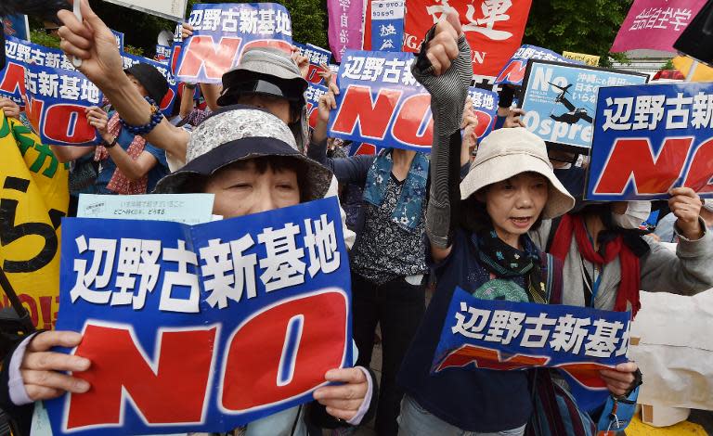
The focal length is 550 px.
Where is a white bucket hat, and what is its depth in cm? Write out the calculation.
Pixel: (514, 162)
Edge pixels: (478, 150), (574, 198)
Apparent size = √((574 − 478)² + (198 − 150)²) = 107 px
True size ≈ 24.5 cm
Distance = focal length × true size ÷ apparent size = 550 × 24.5 ÷ 107 = 125.9 cm
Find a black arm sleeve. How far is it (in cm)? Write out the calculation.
Pixel: (444, 136)
Edge pixels: (434, 27), (442, 248)
Apparent size = √((442 − 434)² + (248 − 27)²) = 221 px
True size ≈ 43.3 cm
Distance = focal length × true size ÷ apparent size = 550 × 43.3 ÷ 221 = 107.8 cm
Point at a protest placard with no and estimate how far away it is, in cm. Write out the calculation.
Pixel: (534, 341)
Edge pixels: (443, 328), (625, 352)
Apparent size = √((625 − 443)² + (352 − 328)²) = 184 px
True size ≈ 37.6 cm
Distance = focal length × true size ÷ apparent size = 550 × 37.6 ÷ 184 = 112.4 cm
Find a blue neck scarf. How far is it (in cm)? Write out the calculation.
Pixel: (408, 190)
Edge pixels: (380, 152), (418, 224)
Apparent size = √((418 − 380)² + (224 − 152)²) = 81 px
True size ≈ 26.4 cm
Distance = focal length × true size ÷ apparent size = 550 × 26.4 ÷ 81 = 179.3 cm
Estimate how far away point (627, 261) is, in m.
1.31
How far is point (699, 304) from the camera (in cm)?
205.4
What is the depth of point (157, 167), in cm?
188.6
